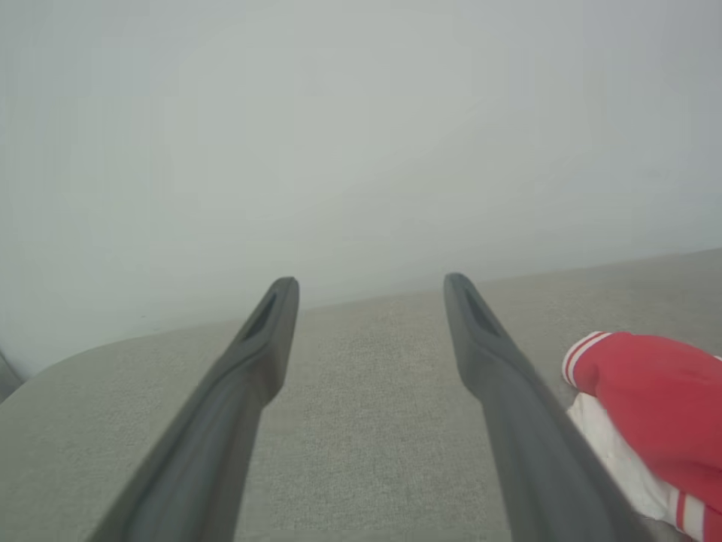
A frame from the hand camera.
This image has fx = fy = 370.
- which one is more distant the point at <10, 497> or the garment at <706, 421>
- The point at <10, 497>.
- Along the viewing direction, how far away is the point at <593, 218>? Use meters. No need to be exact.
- Around 0.61 meters.
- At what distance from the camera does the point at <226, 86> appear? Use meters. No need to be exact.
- Around 0.52 meters.
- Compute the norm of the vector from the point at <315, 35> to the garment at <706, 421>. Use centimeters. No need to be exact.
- Around 57 centimeters.
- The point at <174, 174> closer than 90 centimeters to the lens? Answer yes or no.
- Yes.
